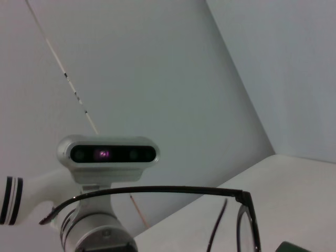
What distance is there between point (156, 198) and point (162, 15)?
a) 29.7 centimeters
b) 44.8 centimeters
b
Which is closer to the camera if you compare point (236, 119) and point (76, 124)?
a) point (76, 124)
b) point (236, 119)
a
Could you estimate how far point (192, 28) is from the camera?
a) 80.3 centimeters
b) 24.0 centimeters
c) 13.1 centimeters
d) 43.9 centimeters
a
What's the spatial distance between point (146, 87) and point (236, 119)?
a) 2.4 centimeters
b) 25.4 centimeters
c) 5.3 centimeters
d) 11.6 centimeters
b
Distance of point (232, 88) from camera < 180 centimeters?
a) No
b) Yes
b
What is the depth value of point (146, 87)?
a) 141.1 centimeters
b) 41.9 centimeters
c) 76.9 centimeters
c
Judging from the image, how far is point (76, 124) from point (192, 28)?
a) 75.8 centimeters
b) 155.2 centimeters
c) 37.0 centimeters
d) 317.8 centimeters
c
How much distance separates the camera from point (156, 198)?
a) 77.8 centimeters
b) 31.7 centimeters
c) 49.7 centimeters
a
